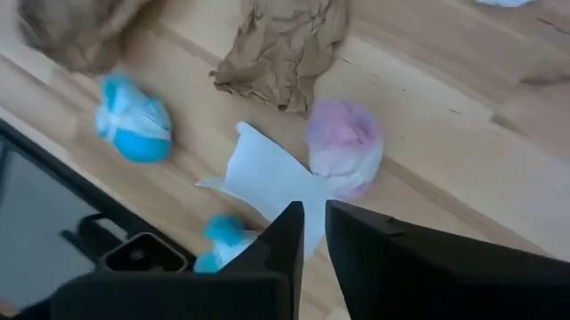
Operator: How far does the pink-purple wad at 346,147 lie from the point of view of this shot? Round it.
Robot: About 6 in from the camera.
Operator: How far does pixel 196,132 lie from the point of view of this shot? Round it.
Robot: About 8 in from the camera.
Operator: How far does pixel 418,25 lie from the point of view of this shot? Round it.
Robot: About 6 in from the camera.
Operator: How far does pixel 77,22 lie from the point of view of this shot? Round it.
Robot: About 7 in from the camera.
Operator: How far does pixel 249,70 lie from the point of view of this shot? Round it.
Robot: About 7 in from the camera.
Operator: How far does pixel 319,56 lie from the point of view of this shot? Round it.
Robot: About 6 in from the camera.
